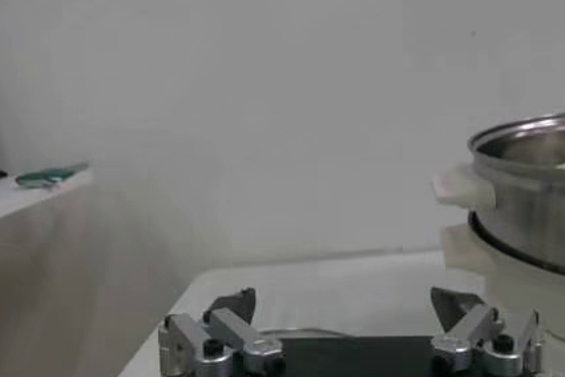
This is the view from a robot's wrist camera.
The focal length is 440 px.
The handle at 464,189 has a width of 1.9 inches.
